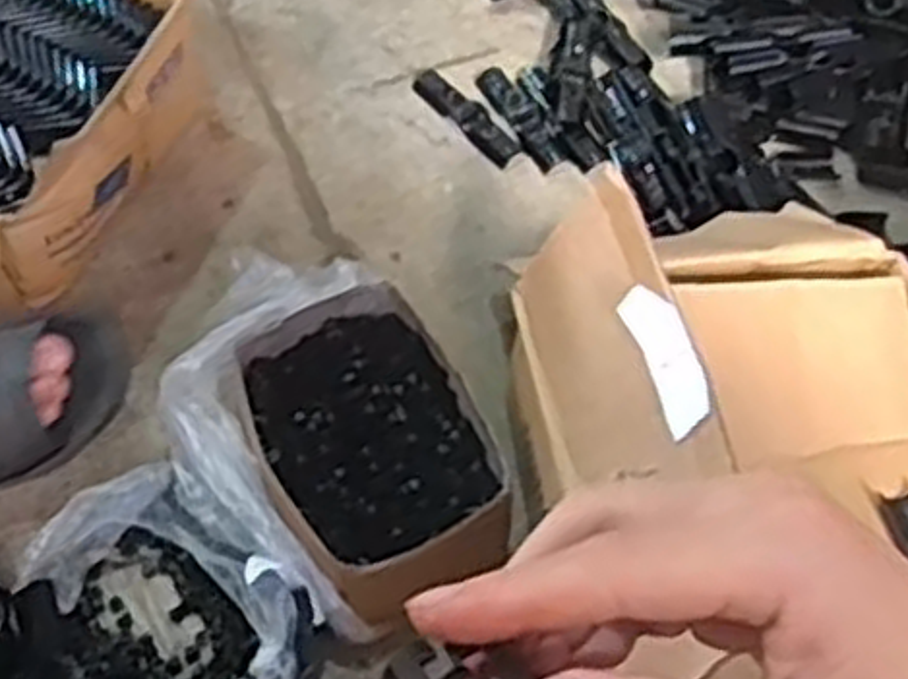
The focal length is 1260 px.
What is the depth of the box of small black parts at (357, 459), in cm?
88.8
